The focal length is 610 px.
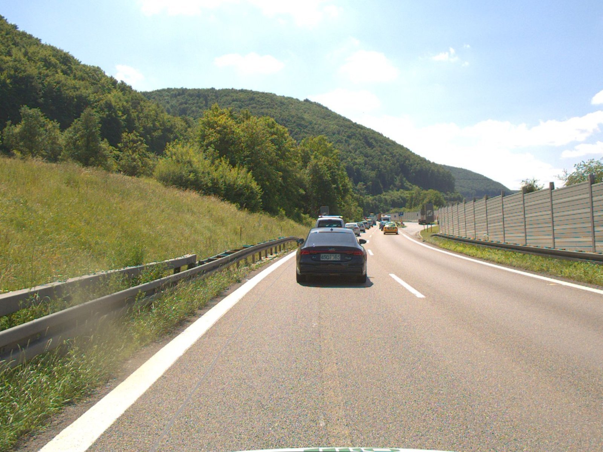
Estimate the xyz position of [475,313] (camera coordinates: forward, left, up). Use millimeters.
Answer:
(10681, -3067, -1478)

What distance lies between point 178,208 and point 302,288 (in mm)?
21982

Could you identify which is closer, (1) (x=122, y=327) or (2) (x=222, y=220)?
(1) (x=122, y=327)

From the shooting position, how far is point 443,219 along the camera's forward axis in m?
61.7

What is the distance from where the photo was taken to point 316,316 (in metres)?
10.2

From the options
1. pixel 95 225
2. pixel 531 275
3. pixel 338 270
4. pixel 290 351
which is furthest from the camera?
pixel 95 225

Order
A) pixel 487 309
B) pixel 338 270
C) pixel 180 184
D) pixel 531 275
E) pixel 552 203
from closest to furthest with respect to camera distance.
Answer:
pixel 487 309 → pixel 338 270 → pixel 531 275 → pixel 552 203 → pixel 180 184

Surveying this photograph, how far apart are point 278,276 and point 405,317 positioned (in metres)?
8.33

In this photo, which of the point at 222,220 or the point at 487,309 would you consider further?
the point at 222,220

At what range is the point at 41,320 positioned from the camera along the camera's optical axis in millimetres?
6395

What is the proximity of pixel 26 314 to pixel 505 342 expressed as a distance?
5.84m

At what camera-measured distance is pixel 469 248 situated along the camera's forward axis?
3163cm

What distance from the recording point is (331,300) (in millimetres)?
12459

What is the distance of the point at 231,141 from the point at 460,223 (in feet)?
125

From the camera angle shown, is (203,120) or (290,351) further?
(203,120)

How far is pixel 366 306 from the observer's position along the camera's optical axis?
452 inches

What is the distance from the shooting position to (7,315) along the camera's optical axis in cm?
538

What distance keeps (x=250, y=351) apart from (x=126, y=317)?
5.58 feet

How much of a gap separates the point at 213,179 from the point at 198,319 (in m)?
56.0

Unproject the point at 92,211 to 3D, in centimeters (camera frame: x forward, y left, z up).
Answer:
(2382, 811, 55)

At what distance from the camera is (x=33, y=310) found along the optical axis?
5682 mm

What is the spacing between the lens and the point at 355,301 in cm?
1209

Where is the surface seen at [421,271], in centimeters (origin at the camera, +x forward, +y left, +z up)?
(2047, -406, -145)
